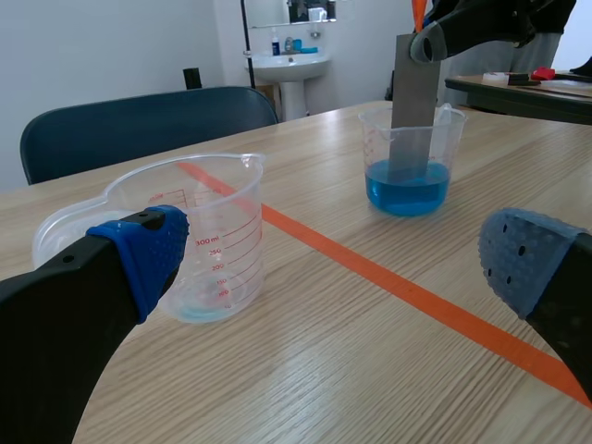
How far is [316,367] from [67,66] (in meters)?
2.151

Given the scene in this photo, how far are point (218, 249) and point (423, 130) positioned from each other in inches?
7.53

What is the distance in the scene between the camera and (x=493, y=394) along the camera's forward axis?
17.4cm

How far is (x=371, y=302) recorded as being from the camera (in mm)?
239

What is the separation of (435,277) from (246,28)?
2213 millimetres

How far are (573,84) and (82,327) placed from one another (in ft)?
3.409

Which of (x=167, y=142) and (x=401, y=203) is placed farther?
(x=167, y=142)

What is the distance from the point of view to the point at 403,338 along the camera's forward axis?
0.690 ft

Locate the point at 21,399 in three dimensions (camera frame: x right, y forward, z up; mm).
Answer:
(-45, 59, -28)

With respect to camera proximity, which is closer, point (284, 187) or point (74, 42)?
point (284, 187)

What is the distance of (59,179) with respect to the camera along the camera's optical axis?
0.498 meters

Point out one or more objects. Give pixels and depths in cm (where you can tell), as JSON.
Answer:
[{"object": "beaker", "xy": [412, 157]}, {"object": "plate", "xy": [413, 103], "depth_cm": 31.1}]

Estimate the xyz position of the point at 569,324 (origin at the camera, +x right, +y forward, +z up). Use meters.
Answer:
(0.059, 0.079, -0.021)

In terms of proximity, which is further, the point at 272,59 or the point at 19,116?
the point at 272,59

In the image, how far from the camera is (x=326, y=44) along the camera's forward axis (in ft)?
8.598

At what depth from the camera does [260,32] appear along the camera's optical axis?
244.9 centimetres

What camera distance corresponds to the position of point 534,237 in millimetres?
84

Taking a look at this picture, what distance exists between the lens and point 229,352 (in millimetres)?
208
